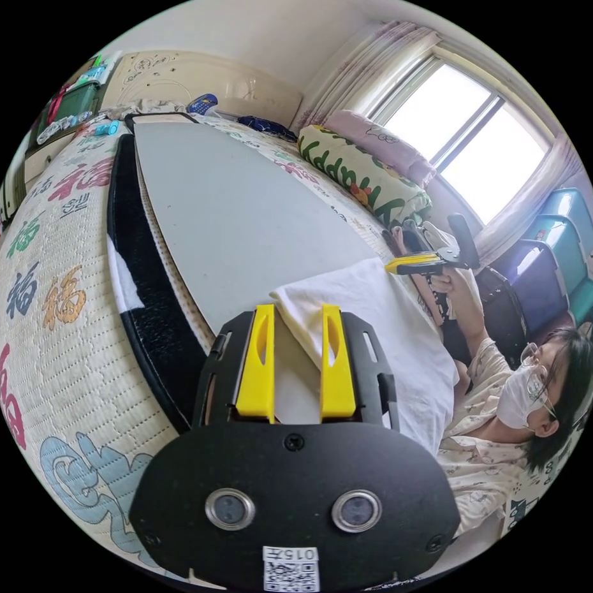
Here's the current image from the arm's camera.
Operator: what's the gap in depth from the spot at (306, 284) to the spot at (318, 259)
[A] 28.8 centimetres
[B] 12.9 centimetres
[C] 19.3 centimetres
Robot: [B]
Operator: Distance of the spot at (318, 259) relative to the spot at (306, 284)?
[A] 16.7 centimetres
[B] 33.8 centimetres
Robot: [A]
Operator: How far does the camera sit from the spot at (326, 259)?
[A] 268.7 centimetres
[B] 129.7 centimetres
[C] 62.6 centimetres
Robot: [C]
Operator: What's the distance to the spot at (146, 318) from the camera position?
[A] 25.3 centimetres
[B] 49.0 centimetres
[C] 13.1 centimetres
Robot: [A]
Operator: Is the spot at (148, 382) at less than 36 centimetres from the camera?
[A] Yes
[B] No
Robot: [A]
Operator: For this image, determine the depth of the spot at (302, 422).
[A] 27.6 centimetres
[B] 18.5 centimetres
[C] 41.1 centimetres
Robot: [A]
